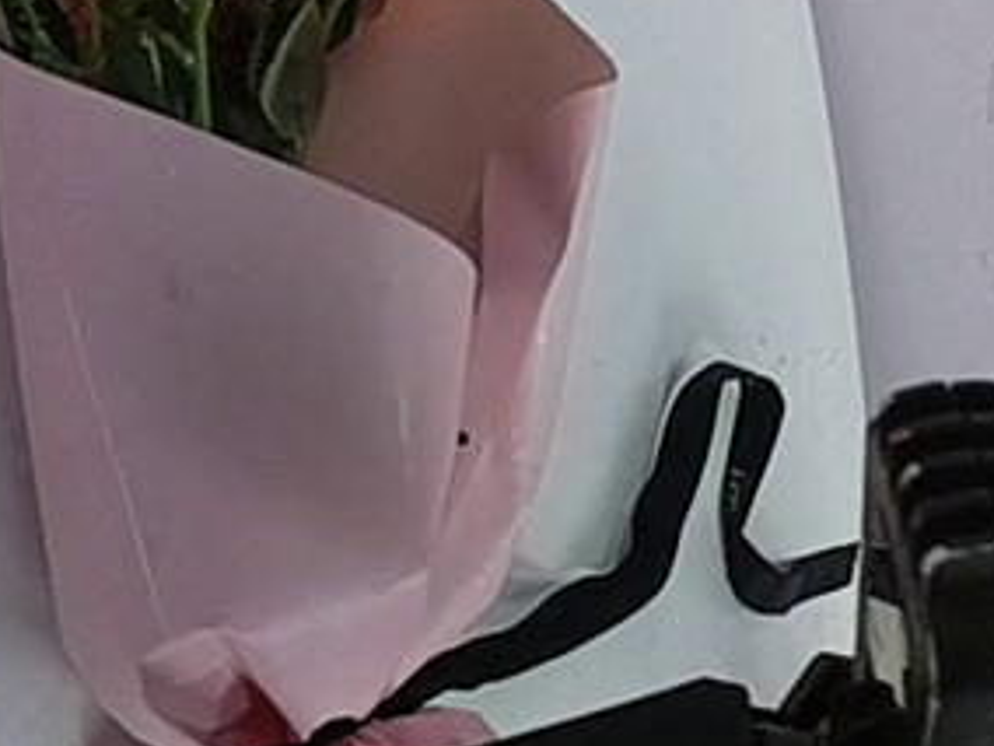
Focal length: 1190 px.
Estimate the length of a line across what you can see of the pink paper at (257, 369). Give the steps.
Real size: about 11.9 cm
Edge pixels: (27, 406), (560, 322)
Apparent size = sqrt((560 - 27)^2 + (406 - 322)^2) = 540 px
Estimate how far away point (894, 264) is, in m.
0.760
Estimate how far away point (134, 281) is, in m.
0.225
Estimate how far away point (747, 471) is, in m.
0.580
